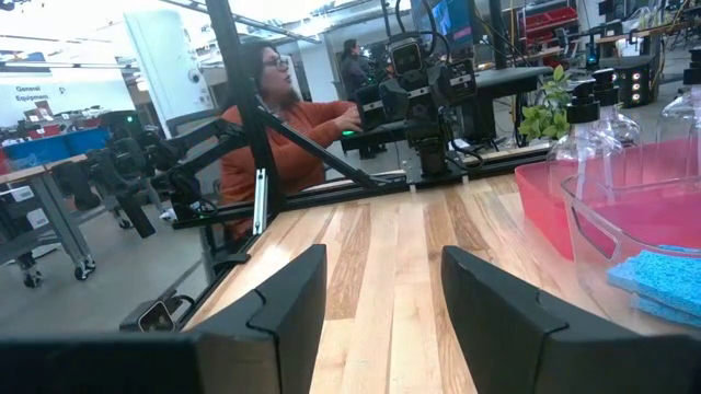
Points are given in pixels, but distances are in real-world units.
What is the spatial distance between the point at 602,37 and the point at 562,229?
4.268m

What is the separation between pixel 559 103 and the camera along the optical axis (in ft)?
1.942

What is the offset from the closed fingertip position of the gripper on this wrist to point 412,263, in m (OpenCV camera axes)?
(0.058, 0.054, 0.295)

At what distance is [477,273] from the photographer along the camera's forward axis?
8.4 cm

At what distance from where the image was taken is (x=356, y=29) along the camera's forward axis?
3891mm

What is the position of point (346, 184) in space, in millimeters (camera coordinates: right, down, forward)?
(-11, -29, 689)

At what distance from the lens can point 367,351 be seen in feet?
0.999

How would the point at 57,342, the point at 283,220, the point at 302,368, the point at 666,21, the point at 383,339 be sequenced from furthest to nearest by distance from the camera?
the point at 666,21, the point at 283,220, the point at 383,339, the point at 302,368, the point at 57,342

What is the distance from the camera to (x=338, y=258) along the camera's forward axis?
1.463 ft

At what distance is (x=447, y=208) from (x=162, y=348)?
0.493m

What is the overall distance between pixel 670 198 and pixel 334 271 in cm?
36.7

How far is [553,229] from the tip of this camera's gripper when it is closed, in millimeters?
343

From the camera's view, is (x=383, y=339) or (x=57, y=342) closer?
(x=57, y=342)

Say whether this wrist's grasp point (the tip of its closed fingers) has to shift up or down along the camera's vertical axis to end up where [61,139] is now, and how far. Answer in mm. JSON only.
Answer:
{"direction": "up", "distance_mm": 376}

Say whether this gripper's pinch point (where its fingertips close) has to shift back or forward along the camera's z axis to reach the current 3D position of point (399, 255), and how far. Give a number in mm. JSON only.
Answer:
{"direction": "forward", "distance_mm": 315}

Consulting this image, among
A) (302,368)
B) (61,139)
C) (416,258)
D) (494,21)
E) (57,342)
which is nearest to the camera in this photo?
(57,342)

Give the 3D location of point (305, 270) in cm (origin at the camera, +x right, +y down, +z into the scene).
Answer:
(-1.1, 1.7, 8.5)

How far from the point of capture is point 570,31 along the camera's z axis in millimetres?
3660

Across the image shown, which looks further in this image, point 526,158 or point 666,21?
point 666,21

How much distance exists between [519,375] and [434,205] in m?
0.466

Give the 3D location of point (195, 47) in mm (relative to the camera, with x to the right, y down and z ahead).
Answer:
(-1662, -1612, 3759)

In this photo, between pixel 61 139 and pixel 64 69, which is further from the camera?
pixel 64 69

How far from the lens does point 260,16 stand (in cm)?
382.8

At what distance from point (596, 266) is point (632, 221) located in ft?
0.414

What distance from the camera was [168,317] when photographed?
409 millimetres

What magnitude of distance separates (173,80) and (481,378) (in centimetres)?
425.0

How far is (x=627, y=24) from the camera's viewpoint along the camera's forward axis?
11.381ft
